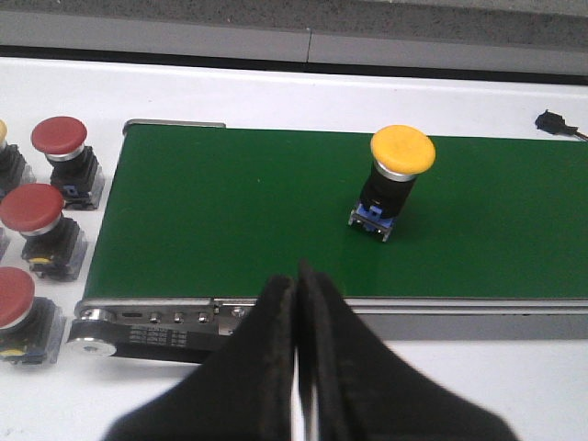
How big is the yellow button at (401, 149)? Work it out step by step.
True size ≈ 3.7 cm
Edge pixels: (371, 149), (434, 149)
Apparent size = 434 − 371 = 63 px
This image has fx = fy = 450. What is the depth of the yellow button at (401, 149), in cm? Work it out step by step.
Distance = focal length × true size / apparent size = 450 × 3.7 / 63 = 26.4 cm
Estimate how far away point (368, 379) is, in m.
0.07
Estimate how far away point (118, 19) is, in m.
0.47
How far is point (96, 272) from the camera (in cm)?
28.4
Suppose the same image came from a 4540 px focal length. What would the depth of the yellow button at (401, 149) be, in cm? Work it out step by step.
Distance = focal length × true size / apparent size = 4540 × 3.7 / 63 = 266.6 cm
